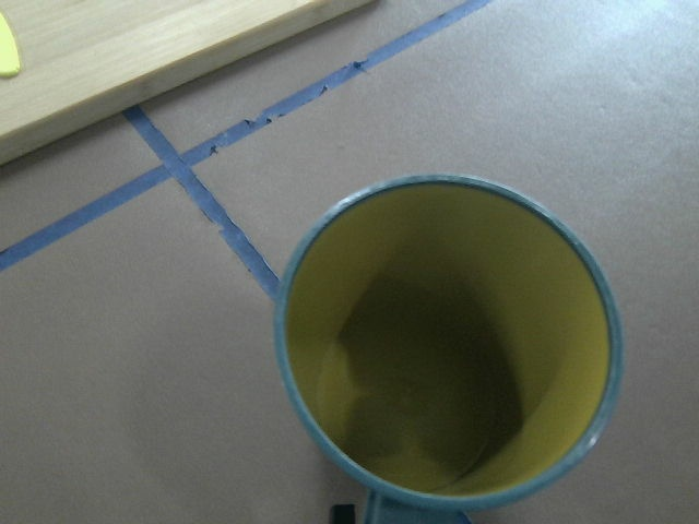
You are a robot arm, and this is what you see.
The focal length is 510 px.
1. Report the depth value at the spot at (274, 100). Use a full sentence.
The estimated depth of the spot at (274, 100) from the camera is 294 mm.
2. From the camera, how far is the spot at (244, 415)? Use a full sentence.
Relative to the camera, the spot at (244, 415) sits at a depth of 215 mm.
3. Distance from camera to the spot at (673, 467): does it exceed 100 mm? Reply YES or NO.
YES
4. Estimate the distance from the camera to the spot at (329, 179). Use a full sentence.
From the lens, the spot at (329, 179) is about 273 mm away.
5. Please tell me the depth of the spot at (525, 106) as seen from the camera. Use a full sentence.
The range from the camera to the spot at (525, 106) is 310 mm.
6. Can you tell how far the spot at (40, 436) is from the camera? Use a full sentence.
The spot at (40, 436) has a depth from the camera of 205 mm.
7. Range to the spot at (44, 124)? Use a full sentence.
Along the camera's viewing axis, the spot at (44, 124) is 257 mm out.
